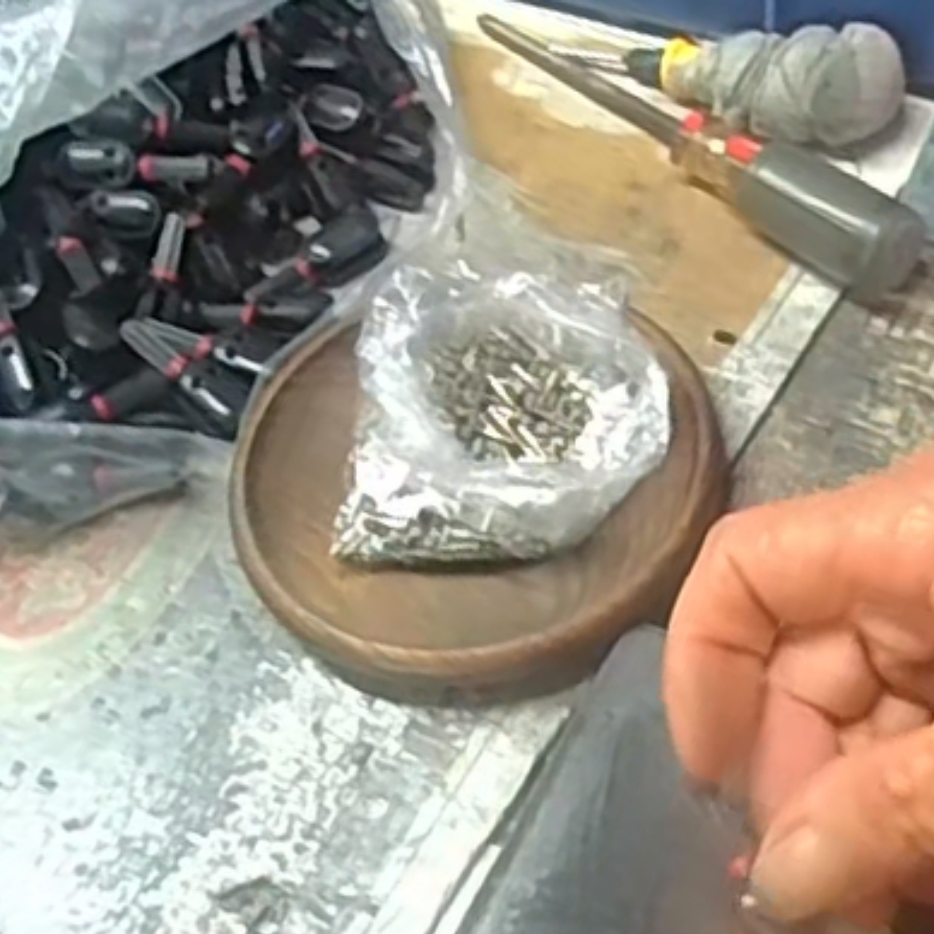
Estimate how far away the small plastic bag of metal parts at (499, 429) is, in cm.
32.1
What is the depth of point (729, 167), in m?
0.371
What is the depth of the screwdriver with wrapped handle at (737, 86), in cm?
40.0
